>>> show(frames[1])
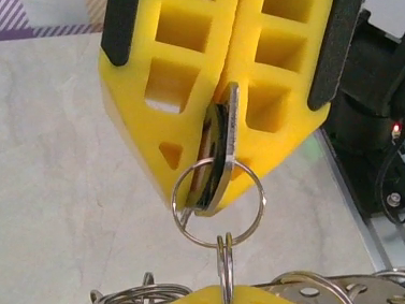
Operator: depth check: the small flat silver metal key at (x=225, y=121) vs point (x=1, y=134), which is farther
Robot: Point (x=1, y=134) lies farther out.
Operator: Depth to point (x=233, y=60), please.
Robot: Roughly 8.8 cm.
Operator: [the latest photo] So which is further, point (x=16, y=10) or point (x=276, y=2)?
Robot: Point (x=16, y=10) is farther.
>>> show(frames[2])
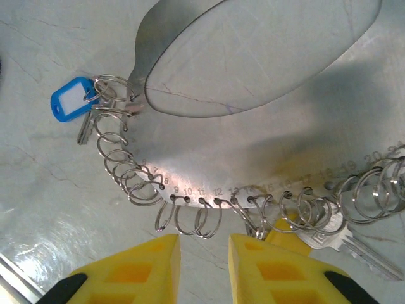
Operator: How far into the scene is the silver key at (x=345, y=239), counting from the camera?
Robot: Roughly 12.1 cm from the viewpoint.
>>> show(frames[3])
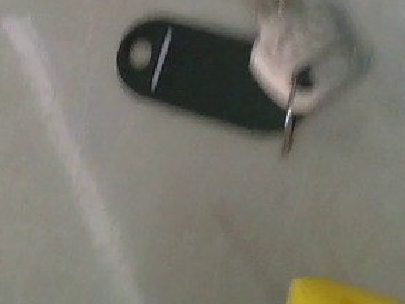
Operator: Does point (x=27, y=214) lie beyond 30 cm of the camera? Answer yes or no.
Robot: No
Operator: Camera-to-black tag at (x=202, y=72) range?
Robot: Its depth is about 13.7 cm.
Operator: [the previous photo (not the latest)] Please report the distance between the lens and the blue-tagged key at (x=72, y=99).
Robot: I'd estimate 16.9 cm.
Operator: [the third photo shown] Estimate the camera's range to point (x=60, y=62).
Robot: Roughly 14.6 cm from the viewpoint.
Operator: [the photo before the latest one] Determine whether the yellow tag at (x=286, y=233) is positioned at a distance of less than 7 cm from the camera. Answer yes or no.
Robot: No
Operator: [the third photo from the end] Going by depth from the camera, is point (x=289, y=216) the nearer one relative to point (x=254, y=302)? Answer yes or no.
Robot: No
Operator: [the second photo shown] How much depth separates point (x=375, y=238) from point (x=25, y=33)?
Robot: I'd say 6.0 cm.
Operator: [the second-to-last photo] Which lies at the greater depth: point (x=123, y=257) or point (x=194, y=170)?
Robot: point (x=194, y=170)
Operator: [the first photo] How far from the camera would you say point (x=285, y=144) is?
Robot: It's about 9.3 cm away.
